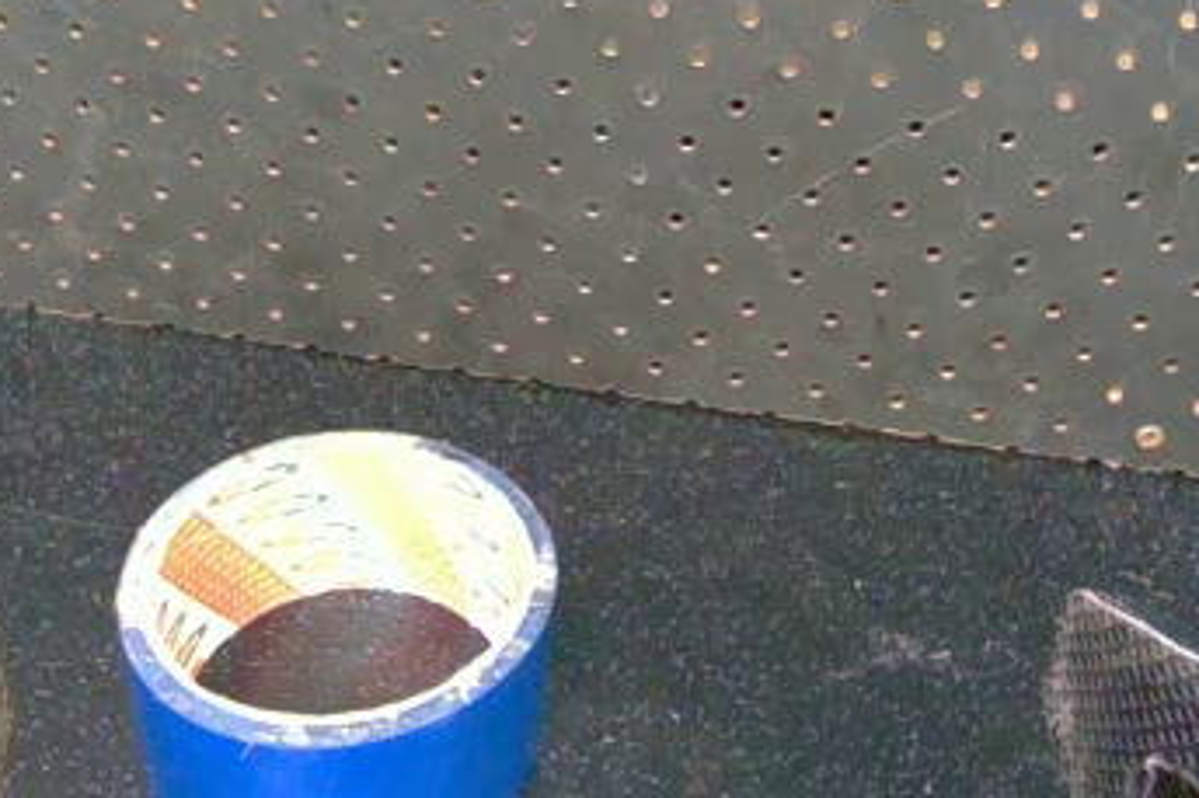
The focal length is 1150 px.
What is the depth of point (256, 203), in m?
0.370
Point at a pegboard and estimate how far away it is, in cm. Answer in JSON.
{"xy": [942, 43], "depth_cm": 30.6}
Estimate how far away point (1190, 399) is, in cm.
34.1
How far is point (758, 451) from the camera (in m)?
0.354
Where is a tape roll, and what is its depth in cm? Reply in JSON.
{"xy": [339, 580], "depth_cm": 29.0}
